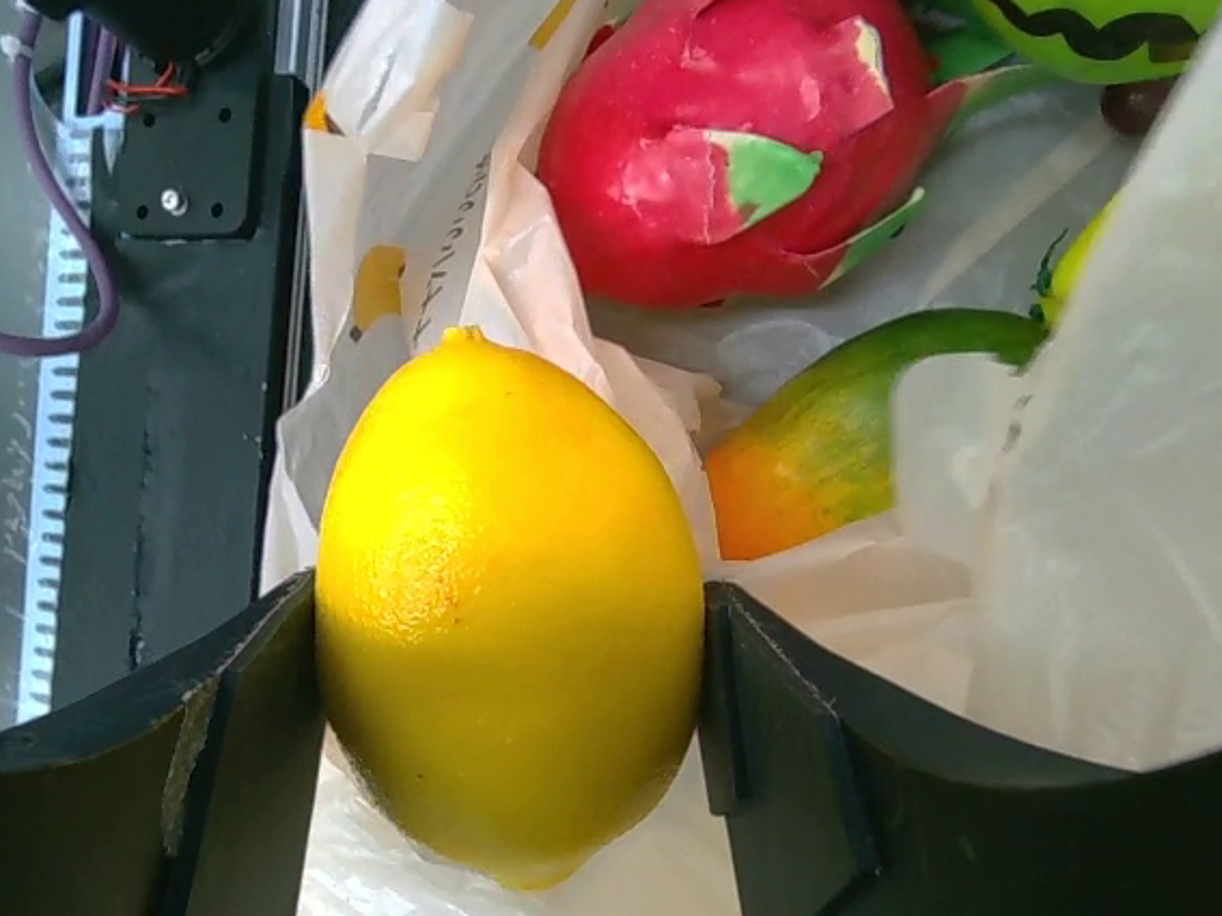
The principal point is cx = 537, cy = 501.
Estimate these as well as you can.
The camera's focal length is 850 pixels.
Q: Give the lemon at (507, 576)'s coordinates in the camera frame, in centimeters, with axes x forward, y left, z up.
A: (11.4, 0.4, -1.0)
